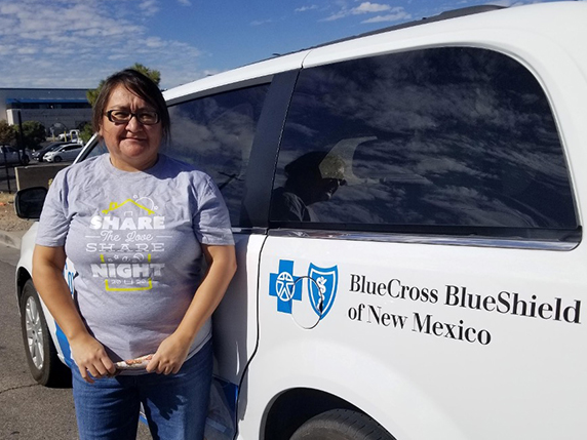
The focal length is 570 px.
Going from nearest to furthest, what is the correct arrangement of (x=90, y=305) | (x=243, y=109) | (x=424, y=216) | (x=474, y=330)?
(x=474, y=330) → (x=424, y=216) → (x=90, y=305) → (x=243, y=109)

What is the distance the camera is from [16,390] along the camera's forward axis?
3946 millimetres

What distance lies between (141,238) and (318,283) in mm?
595

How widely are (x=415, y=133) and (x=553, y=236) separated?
0.53 metres

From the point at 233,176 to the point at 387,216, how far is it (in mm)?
870

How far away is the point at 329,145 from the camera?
204 cm

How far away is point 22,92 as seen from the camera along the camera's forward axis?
67.2 metres

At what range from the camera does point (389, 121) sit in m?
1.80

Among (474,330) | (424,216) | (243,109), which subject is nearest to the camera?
(474,330)

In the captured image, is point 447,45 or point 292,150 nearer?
point 447,45

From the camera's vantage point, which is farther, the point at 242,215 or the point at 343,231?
the point at 242,215

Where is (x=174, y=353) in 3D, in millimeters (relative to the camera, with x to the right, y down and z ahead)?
(-393, 443, 1893)

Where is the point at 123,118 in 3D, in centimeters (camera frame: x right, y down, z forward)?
(-58, -35, 194)

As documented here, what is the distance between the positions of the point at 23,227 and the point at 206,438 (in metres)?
10.4

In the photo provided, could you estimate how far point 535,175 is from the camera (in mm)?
1441

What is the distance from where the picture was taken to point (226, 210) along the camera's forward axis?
1994mm

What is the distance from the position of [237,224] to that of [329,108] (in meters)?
0.60

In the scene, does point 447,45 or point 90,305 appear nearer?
point 447,45

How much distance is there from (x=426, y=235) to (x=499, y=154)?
30cm

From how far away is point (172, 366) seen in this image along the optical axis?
1909 millimetres

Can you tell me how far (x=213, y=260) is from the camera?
1.95 meters

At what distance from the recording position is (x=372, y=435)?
167 cm

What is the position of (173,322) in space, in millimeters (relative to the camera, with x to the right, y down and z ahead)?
(-413, 355, 1971)
